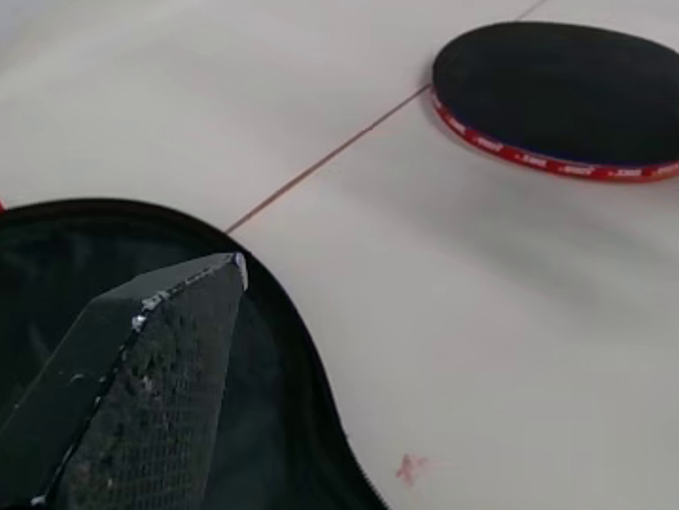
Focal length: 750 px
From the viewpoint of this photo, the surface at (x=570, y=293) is 30.9 cm away.
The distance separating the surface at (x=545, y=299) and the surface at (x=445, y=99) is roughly 14.1 cm.
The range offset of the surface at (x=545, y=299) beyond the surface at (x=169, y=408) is 22.9 cm.
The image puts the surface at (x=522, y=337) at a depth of 29.1 cm.
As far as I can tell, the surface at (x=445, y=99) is 39.9 cm from the camera.
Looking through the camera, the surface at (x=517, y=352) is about 28.6 cm away.
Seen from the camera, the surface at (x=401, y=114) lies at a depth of 40.5 cm.
